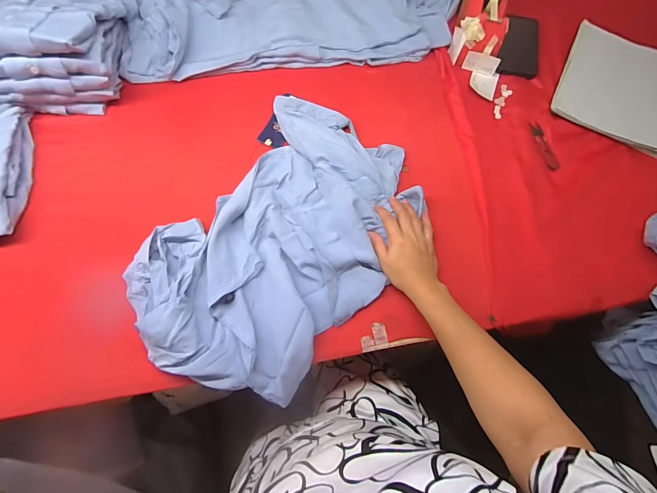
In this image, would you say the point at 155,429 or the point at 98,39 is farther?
the point at 155,429

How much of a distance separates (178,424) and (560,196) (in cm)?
107.9

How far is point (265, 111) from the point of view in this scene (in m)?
0.696

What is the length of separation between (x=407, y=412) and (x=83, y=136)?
698mm

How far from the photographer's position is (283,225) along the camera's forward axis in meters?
0.519

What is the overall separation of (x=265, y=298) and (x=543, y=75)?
690 mm

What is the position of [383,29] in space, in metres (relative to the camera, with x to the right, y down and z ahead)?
(0.110, -0.437, 0.695)

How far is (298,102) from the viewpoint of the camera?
2.067 feet

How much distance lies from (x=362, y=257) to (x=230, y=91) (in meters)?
0.440

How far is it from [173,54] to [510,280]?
71.9cm

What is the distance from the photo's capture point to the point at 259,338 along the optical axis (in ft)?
1.612

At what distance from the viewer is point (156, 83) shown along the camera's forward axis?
2.123 feet

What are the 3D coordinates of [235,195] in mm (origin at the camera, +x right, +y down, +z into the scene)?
(-147, -80, 544)

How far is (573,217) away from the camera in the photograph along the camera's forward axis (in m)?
0.558

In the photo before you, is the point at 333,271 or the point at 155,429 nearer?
the point at 333,271

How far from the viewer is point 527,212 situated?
56.4 cm

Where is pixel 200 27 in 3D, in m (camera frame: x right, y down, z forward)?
(-0.255, -0.434, 0.683)

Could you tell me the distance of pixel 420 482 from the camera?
0.268 metres

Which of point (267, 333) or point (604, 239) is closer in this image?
point (267, 333)

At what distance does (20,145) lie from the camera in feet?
1.874

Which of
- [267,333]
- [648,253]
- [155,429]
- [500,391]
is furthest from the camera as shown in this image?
[155,429]

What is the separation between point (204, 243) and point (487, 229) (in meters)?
0.446

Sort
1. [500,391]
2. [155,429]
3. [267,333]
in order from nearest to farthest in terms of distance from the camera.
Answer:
1. [500,391]
2. [267,333]
3. [155,429]
